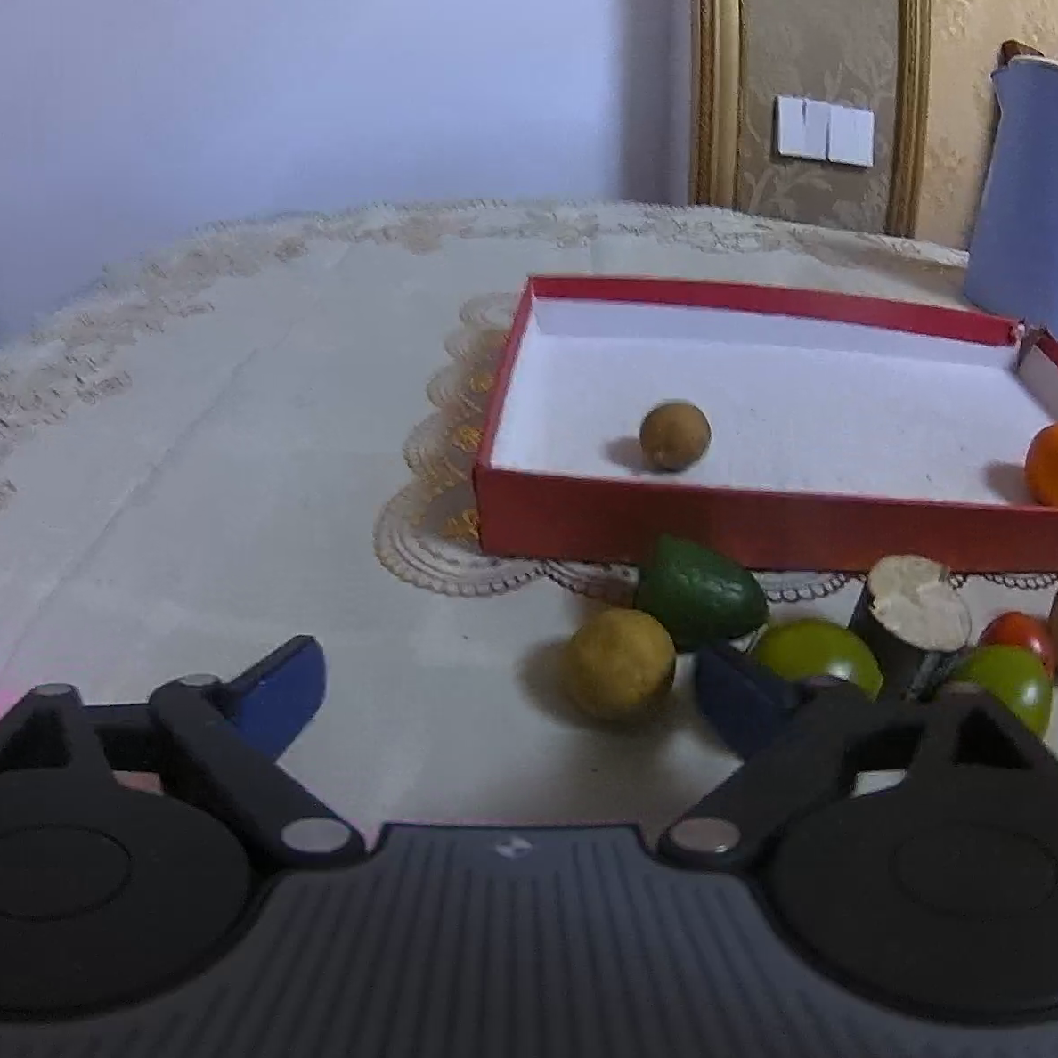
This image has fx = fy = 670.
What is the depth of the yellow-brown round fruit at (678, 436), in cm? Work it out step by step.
True span: about 2.6 cm
Opposite edges: (639, 436), (711, 436)
Span in pixels = 711 - 639 = 72 px
Distance from the camera = focal length * true span / span in pixels = 670 * 2.6 / 72 = 24.2 cm
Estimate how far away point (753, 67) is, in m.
0.745
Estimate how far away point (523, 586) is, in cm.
19.9
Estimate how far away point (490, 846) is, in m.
0.059
